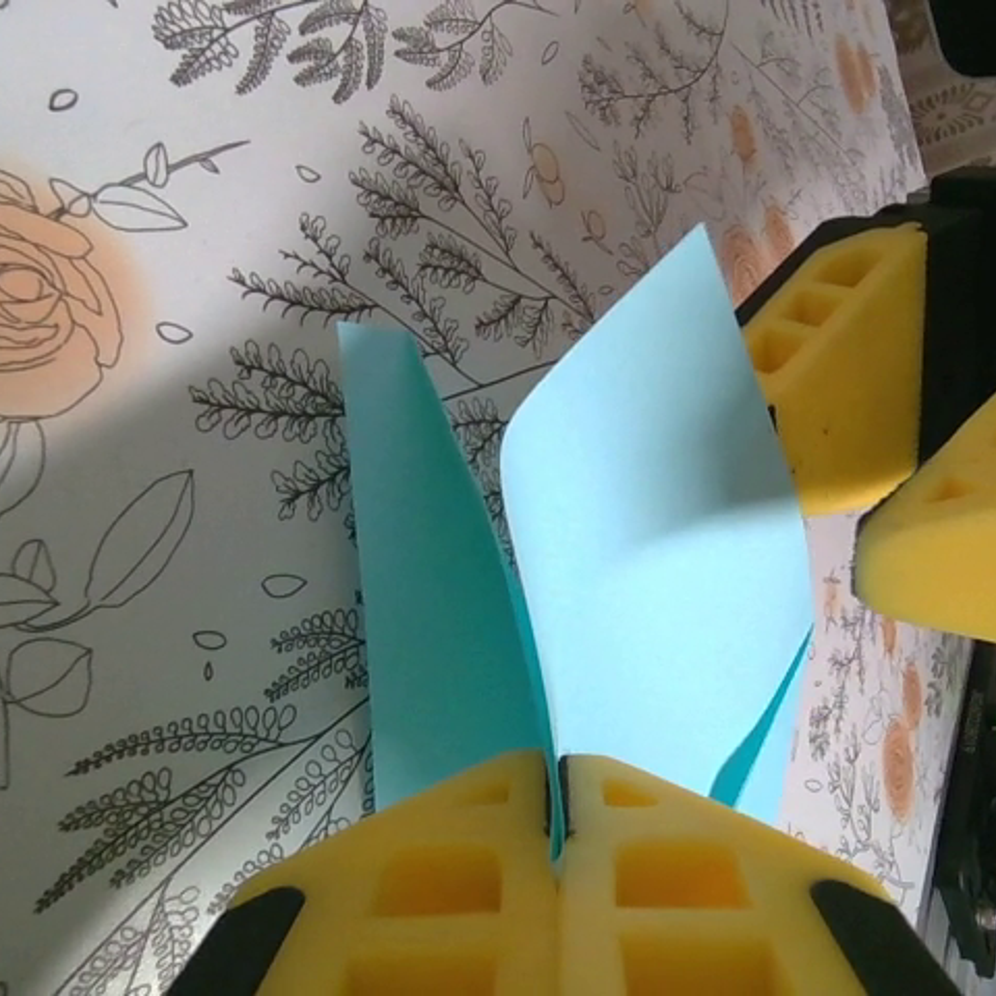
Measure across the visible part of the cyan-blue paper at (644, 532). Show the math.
Actual size ≈ 7.8 cm
Opposite edges: (359, 555), (801, 520)
Size in pixels = √((801 − 359)² + (555 − 520)²) = 443 px
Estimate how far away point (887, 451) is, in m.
0.163
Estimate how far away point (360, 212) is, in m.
0.135
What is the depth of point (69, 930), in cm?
8.8
